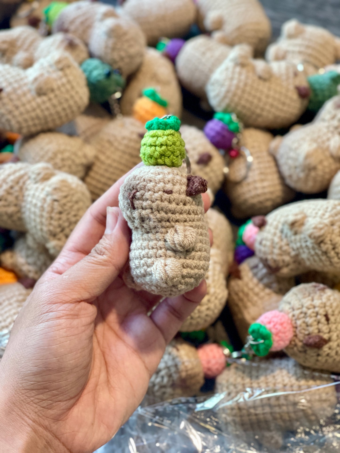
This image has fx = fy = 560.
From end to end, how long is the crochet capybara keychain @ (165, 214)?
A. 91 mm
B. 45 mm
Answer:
A
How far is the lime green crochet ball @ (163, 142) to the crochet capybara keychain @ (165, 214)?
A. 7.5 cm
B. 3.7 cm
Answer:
B
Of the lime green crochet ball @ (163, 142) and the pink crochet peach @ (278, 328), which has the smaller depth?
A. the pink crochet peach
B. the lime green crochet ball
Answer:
B
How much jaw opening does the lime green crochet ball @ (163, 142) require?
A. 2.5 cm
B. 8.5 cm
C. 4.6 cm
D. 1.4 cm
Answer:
A
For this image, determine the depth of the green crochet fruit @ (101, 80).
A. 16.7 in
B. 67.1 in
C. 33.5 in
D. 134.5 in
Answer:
A
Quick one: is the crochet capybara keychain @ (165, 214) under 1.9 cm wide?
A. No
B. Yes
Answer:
A
